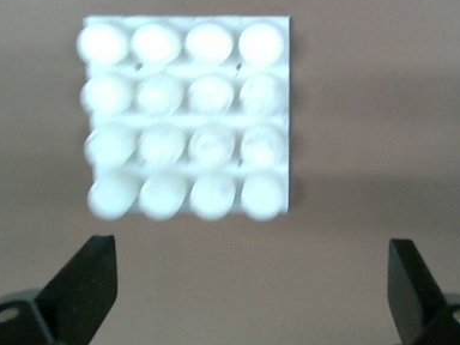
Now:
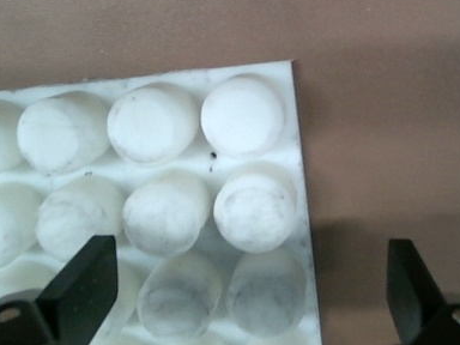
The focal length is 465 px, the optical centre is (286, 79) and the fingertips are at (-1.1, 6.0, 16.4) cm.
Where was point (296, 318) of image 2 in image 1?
[278, 159]
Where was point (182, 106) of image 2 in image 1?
[227, 35]
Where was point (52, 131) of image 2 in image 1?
[153, 41]
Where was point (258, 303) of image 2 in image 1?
[259, 146]
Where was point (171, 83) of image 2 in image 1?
[220, 22]
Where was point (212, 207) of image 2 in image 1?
[238, 93]
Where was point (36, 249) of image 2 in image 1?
[132, 109]
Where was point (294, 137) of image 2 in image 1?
[287, 60]
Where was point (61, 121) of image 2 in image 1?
[159, 36]
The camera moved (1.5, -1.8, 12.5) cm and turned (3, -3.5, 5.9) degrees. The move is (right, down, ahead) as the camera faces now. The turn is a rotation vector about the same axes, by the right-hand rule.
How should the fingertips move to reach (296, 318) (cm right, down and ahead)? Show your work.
In image 1: (278, 159)
Lens distortion: small
Corrected for the turn = (278, 159) rotated by (-3, 3.5, -5.9) degrees = (316, 183)
Shift in y = 183 - 318 = -135 px
Pixels from centre = 183 - 79 = 104 px
Depth = (focal length · move down - pixels from centre · move ahead) / shift = (465 · (-1.8) - 104 · 12.5) / (-135) = (-837 - 1300) / (-135) = -2137 / (-135) = 15.8 cm
Right of the camera = (x - centre x) · depth / focal length = (296 - 286) · 15.8 / 465 = 0.3 cm
Down from the camera = (y - centre y) · depth / focal length = (318 - 79) · 15.8 / 465 = 8.1 cm
Offset = (right, down, depth) - fingertips = (0.3, 8.1, 15.8) - (-1.1, 6.0, 16.4) = (1.4, 2.1, -0.6) cm
Would the fingertips close on that exact spot? no
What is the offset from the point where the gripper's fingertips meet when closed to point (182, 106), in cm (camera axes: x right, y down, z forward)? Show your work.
In image 1: (227, 35)
Lens distortion: small
Corrected for the turn = (227, 35) rotated by (-3, 3.5, -5.9) degrees = (253, 64)
Shift in x = 253 - 182 = 71 px
Pixels from centre = 253 - 286 = -33 px
Depth = (focal length · move right - pixels from centre · move ahead) / shift = (465 · 1.5 - (-33) · 12.5) / 71 = (697.5 - (-412.5)) / 71 = 1110 / 71 = 15.6 cm
Right of the camera = (x - centre x) · depth / focal length = (182 - 286) · 15.6 / 465 = -3.5 cm
Down from the camera = (y - centre y) · depth / focal length = (106 - 79) · 15.6 / 465 = 0.9 cm
Offset = (right, down, depth) - fingertips = (-3.5, 0.9, 15.6) - (-1.1, 6.0, 16.4) = (-2.4, -5.1, -0.8) cm
Would the fingertips close on that exact spot? no
